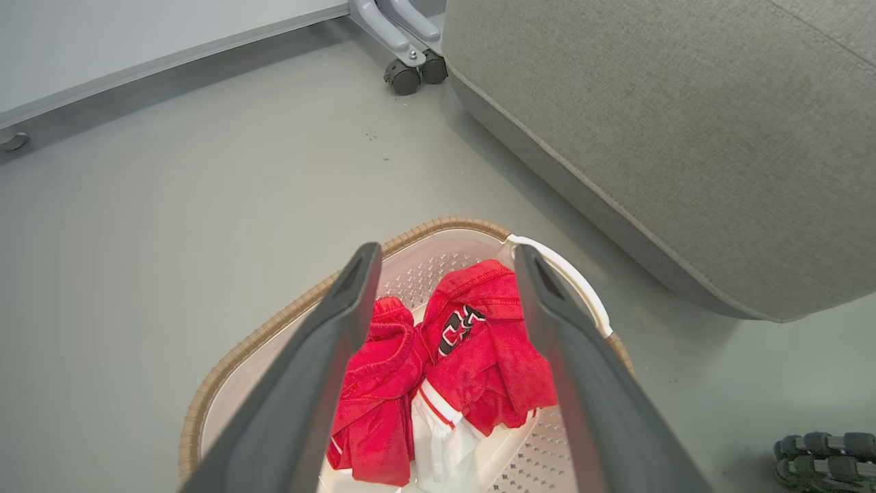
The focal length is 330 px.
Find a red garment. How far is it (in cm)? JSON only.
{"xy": [488, 370], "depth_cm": 30.4}
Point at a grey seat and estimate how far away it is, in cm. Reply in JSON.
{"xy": [682, 108], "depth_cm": 28.2}
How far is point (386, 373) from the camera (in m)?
0.305
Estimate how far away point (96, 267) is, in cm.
39.8
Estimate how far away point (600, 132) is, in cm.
35.1
